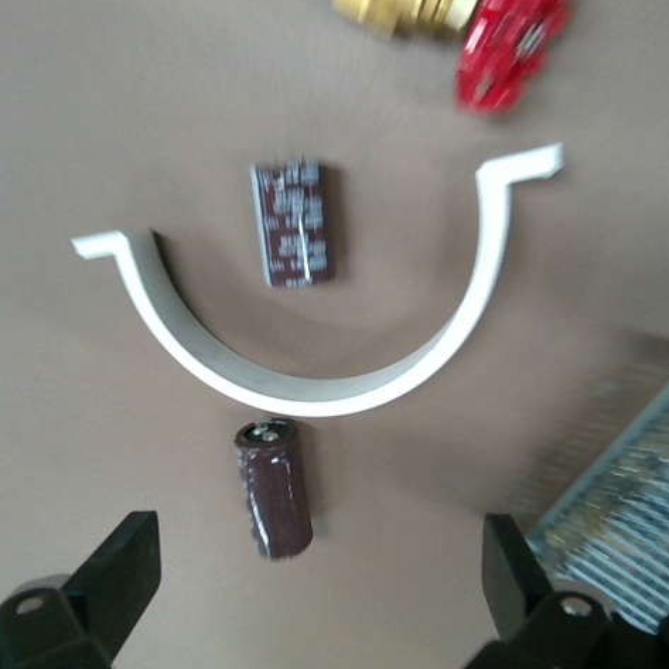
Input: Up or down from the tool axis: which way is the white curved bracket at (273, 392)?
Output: up
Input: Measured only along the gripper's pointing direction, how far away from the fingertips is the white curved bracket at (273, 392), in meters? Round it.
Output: 0.08 meters
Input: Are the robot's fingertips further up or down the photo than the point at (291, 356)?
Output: down
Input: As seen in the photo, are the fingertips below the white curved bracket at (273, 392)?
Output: yes
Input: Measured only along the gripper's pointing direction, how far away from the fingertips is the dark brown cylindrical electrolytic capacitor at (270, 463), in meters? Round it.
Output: 0.09 meters
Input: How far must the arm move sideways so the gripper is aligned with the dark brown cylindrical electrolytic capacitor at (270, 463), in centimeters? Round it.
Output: left: 3 centimeters
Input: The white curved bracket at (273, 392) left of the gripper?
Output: yes
